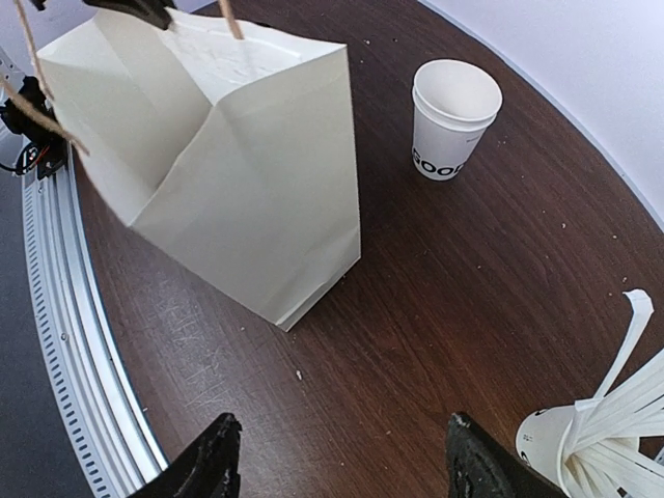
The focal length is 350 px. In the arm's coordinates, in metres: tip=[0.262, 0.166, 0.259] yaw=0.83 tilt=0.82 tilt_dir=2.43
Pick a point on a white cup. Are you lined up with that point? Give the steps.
White cup: pixel (458, 99)
Spot straight below the gripper: (351, 404)
Offset right in the image ~ 0.123 m
Offset up in the image ~ 0.288 m
Image right, in the arm's axes = (cos(yaw), sin(yaw)) = (cos(0.83), sin(0.83)) = (0.675, 0.738)
Image up, in the arm's axes = (-sin(yaw), cos(yaw)) = (-0.738, 0.675)
Move = offset right * image right + offset up * image up = 0.123 * (0.675, 0.738) + 0.288 * (-0.738, 0.675) = (-0.130, 0.285) m
Target = tip + move = (0.262, 0.166) + (-0.130, 0.285) = (0.132, 0.451) m
Distance to move = sqrt((-0.130)**2 + 0.285**2) = 0.313 m
Lined up (within 0.02 m)? 0.313 >= 0.02, so no
